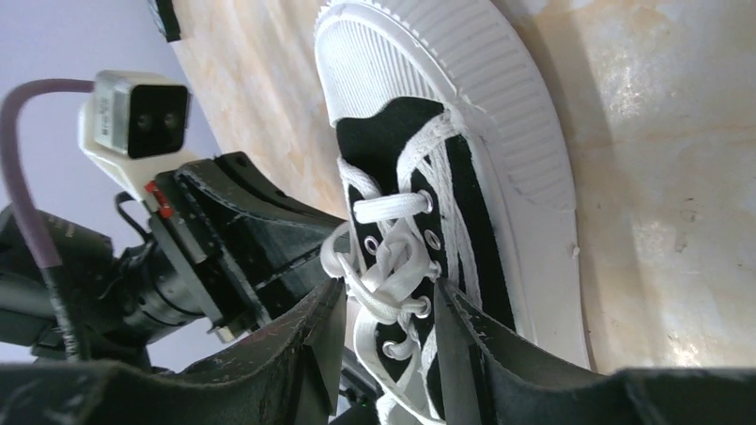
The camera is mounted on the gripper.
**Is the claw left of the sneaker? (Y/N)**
Y

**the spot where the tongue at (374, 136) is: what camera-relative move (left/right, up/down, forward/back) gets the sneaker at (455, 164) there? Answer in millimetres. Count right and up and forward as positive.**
-27, +15, +30

